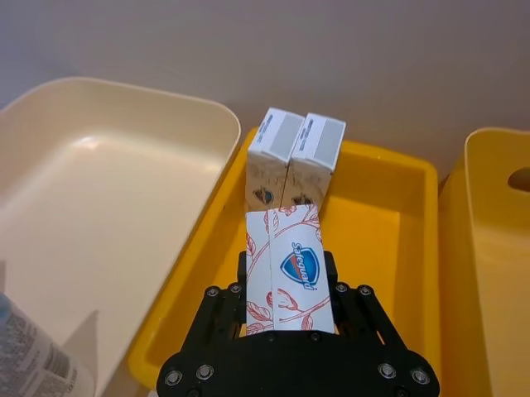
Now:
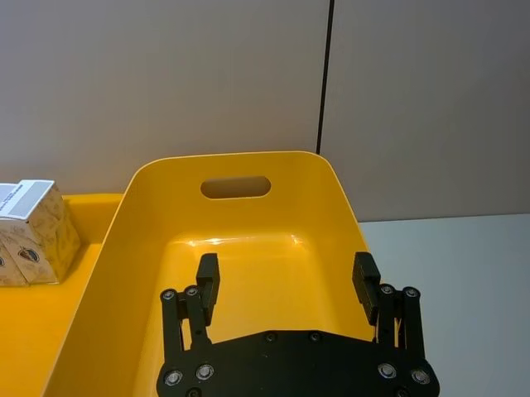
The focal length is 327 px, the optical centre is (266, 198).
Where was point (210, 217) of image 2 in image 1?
[494, 208]
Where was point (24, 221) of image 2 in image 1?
[330, 171]
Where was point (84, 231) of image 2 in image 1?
[334, 182]
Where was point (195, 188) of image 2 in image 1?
[505, 173]
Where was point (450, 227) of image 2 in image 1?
out of view
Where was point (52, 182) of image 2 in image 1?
[344, 124]
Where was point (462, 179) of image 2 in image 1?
out of view
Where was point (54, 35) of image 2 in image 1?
out of view
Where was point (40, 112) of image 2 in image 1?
[370, 34]
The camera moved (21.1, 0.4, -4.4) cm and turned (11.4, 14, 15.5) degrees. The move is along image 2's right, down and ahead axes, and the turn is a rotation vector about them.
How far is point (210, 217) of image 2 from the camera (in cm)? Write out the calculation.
Match in image 1: (494, 208)
Lens distortion: small
With the camera's turn undone = (494, 208) rotated by (-11.4, -14, -15.5) degrees = (396, 224)
Shift in x = 396 - 210 = 186 px
Pixels from centre = 396 - 266 = 130 px
Depth = (focal length · move right - pixels from centre · move ahead) / shift = (327 · 21.1 - 130 · (-4.4)) / 186 = (6899.7 - (-572)) / 186 = 7471.7 / 186 = 40.2 cm
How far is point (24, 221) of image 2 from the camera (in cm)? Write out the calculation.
Match in image 1: (330, 171)
Lens distortion: small
With the camera's turn undone = (330, 171) rotated by (-11.4, -14, -15.5) degrees = (249, 231)
Shift in x = 249 - 24 = 225 px
Pixels from centre = 249 - 266 = -17 px
Depth = (focal length · move right - pixels from centre · move ahead) / shift = (327 · 21.1 - (-17) · (-4.4)) / 225 = (6899.7 - 74.8) / 225 = 6824.9 / 225 = 30.3 cm
